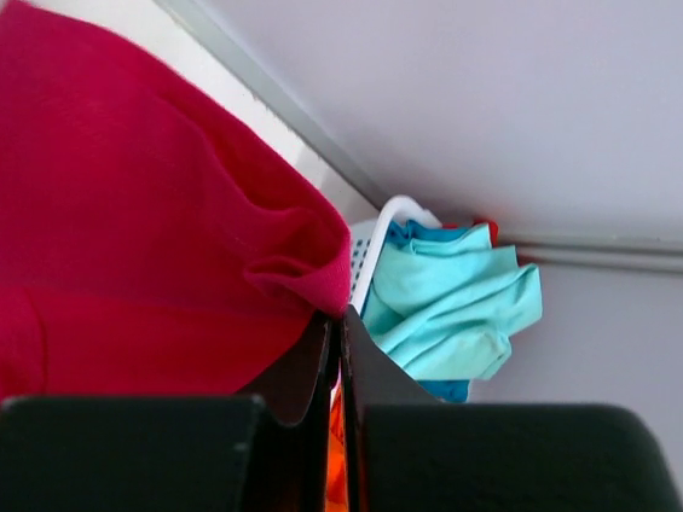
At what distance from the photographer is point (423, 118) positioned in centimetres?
42.7

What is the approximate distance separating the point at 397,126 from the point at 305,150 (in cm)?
9.3

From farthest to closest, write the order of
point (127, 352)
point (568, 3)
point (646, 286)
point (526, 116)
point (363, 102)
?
point (646, 286) → point (363, 102) → point (526, 116) → point (568, 3) → point (127, 352)

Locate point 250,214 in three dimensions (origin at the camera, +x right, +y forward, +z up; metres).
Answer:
(-0.031, 0.161, 0.014)

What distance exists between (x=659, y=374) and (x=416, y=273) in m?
0.27

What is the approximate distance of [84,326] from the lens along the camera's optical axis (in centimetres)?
17.0

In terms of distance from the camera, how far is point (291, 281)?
0.451 ft

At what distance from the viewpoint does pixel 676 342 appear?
0.47m

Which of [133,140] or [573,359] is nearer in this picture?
[133,140]

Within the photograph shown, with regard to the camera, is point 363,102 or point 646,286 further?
point 646,286

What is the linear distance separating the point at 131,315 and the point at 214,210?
0.05 m

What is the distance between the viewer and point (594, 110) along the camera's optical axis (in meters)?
0.35

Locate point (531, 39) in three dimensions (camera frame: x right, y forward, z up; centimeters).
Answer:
(12.5, 30.6, 14.3)

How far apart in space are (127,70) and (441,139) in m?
0.33

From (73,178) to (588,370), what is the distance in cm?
52.0

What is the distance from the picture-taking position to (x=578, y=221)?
0.51 metres

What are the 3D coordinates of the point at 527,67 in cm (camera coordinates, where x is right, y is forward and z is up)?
(13.1, 32.9, 13.4)

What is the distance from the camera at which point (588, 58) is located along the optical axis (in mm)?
306

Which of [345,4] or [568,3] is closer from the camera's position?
[568,3]

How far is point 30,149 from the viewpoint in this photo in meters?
0.17

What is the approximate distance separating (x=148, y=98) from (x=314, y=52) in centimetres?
24.3

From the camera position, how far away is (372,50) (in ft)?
1.19

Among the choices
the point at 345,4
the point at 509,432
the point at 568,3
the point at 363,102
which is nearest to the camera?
the point at 509,432
